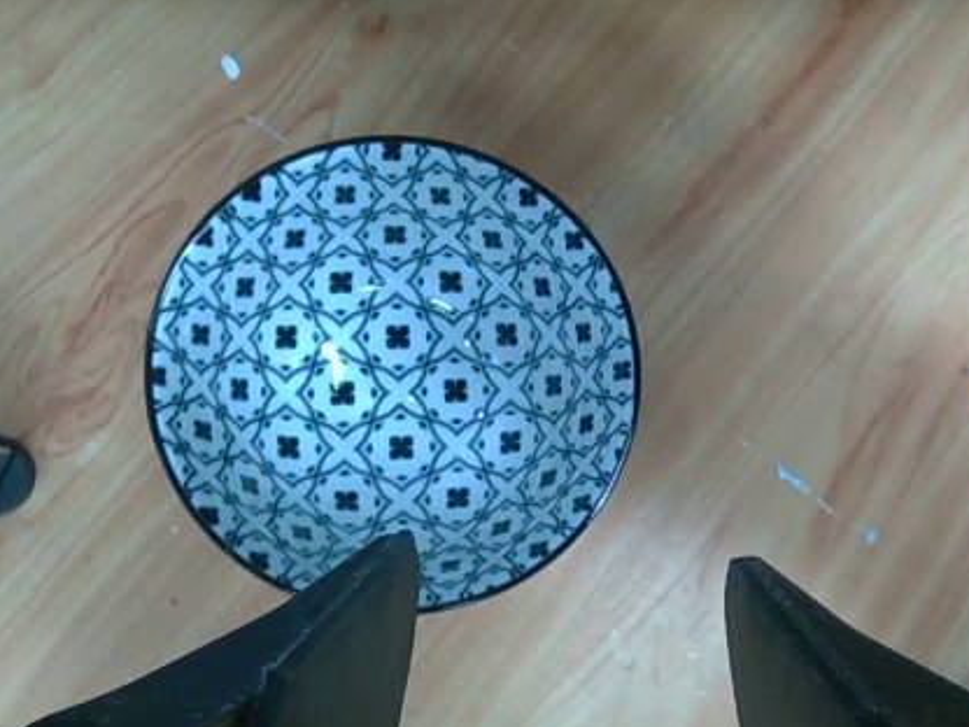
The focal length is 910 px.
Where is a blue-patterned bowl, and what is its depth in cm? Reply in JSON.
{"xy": [394, 343], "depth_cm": 26.4}
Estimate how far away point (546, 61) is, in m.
0.288
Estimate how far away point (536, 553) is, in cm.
21.8
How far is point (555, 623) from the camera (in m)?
0.277
